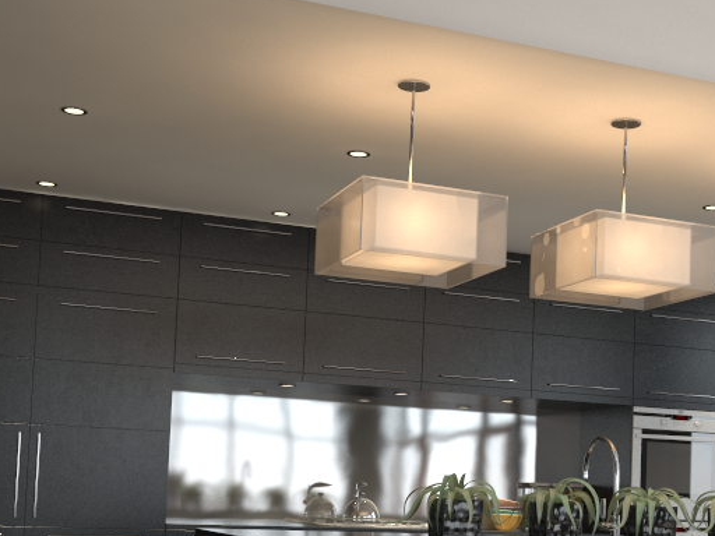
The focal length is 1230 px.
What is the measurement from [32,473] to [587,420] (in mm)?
3638

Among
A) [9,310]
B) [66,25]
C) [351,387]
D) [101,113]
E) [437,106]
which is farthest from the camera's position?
[351,387]

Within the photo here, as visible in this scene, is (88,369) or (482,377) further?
(482,377)

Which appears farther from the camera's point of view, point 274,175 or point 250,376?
point 250,376

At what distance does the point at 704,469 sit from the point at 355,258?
4.11 meters

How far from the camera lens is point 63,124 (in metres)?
5.47

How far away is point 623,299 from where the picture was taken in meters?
5.12

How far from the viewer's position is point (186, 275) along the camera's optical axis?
6.87 meters

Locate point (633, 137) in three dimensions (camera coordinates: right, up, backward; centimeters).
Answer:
(114, 54, -512)

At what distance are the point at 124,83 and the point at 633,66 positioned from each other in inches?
75.0

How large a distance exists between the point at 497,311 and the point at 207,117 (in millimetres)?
2762

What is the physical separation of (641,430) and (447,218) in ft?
12.5

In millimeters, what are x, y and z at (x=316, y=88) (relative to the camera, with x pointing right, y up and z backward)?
(-148, 665, -4788)

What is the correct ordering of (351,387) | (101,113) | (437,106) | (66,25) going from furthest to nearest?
(351,387) → (101,113) → (437,106) → (66,25)

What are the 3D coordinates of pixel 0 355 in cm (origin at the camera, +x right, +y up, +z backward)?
(-182, -46, -651)

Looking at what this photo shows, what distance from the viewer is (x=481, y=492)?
4.26m

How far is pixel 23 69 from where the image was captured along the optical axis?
479 centimetres

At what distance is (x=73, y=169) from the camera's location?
20.3 feet

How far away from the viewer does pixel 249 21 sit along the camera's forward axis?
4.18 metres

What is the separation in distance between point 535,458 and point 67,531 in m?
3.16

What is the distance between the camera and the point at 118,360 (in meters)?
6.68

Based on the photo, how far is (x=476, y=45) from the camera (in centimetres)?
424

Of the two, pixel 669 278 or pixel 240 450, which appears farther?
pixel 240 450
